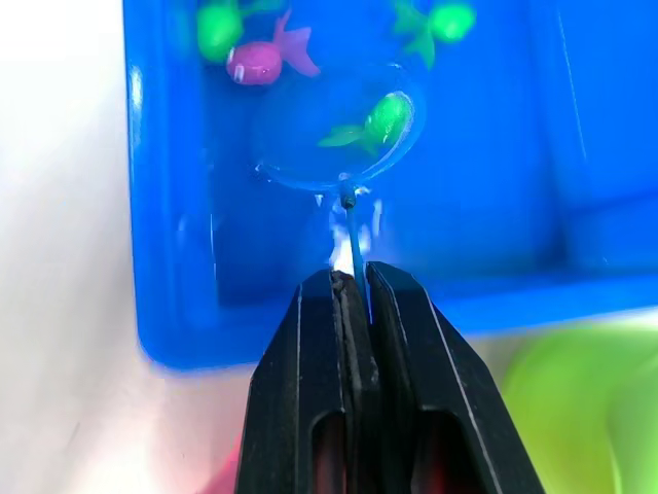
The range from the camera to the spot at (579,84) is 18.9 centimetres.
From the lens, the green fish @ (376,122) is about 17.2 centimetres away.
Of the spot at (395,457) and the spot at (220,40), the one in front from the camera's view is the spot at (395,457).
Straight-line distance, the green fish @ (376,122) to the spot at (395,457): 14.0 centimetres.
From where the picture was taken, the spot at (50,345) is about 17.7 centimetres away.
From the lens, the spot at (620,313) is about 13.5 centimetres away.
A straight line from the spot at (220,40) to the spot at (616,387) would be 20.2 centimetres long.
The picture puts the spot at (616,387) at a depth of 14.0 centimetres.
